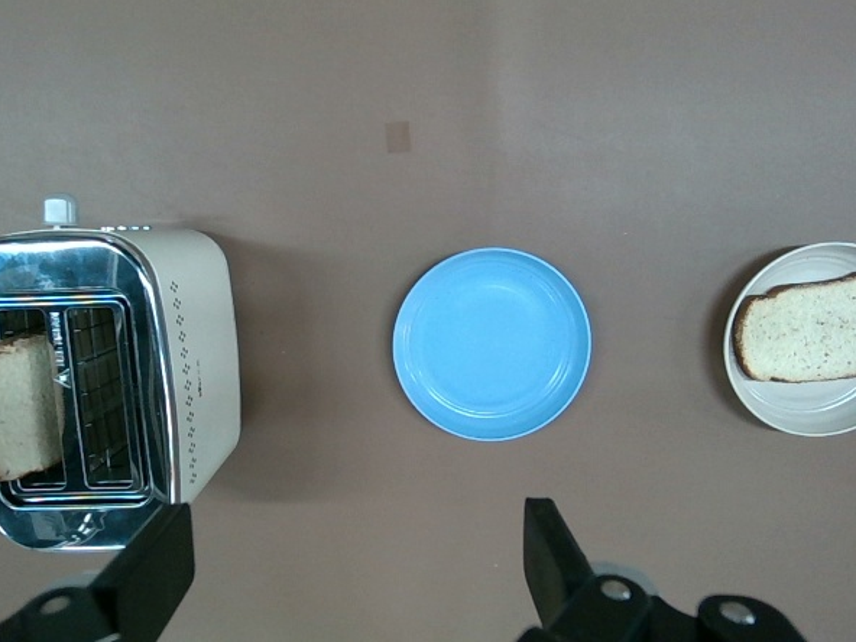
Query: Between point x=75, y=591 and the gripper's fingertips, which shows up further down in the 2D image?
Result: point x=75, y=591
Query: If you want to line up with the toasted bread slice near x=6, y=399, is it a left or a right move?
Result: left
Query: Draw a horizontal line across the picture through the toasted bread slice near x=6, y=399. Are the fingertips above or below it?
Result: below
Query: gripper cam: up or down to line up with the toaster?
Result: up
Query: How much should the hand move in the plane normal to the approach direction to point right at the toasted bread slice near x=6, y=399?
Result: left by 26.6 cm; down by 2.7 cm
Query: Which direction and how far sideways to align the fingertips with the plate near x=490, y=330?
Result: right by 10.5 cm
